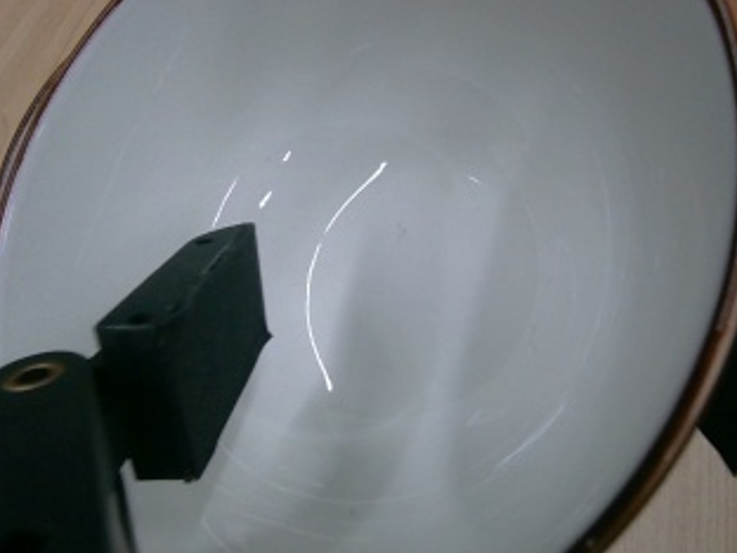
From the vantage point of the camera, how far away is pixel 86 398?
67 mm

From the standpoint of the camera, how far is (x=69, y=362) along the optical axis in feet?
0.24

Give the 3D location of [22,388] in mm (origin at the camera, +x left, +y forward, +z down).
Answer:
(44, 70, 14)

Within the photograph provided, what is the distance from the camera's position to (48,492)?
5.4cm

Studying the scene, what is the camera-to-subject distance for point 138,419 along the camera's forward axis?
76mm

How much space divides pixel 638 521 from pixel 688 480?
0.02 metres

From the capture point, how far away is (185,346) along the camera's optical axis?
0.252 ft

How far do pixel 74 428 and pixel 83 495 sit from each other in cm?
1.1

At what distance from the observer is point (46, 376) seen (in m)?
0.07

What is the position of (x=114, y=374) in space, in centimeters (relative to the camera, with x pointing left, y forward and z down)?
(3.5, 7.4, 1.3)

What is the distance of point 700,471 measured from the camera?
6.00 inches

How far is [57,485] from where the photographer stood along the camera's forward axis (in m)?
0.06

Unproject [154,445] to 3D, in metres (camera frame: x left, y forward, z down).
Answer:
(0.031, 0.077, 0.024)

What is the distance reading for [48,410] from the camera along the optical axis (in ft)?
0.21
